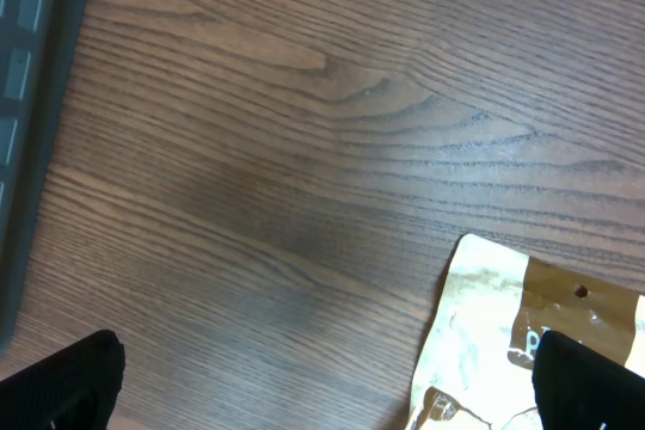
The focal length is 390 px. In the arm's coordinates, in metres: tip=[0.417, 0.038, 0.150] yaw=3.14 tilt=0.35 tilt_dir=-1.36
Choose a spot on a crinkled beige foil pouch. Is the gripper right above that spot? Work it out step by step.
Crinkled beige foil pouch: at (514, 298)
Where the gripper would land: (341, 241)
Error right in the picture ≈ 0.110 m
Error up in the picture ≈ -0.035 m
Picture right, in the arm's axes = (cos(yaw), sin(yaw)) = (cos(3.14), sin(3.14)) = (-1.000, 0.002)
Picture up, in the arm's axes = (-sin(yaw), cos(yaw)) = (-0.002, -1.000)
Move = error right * picture right + error up * picture up = 0.110 * (-1.000, 0.002) + (-0.035) * (-0.002, -1.000) = (-0.110, 0.035) m
Goal = tip + move = (0.417, 0.038) + (-0.110, 0.035) = (0.307, 0.073) m
Distance to move = sqrt((-0.110)^2 + 0.035^2) = 0.115 m
Lined up (within 0.02 m)? 0.115 >= 0.02, so no
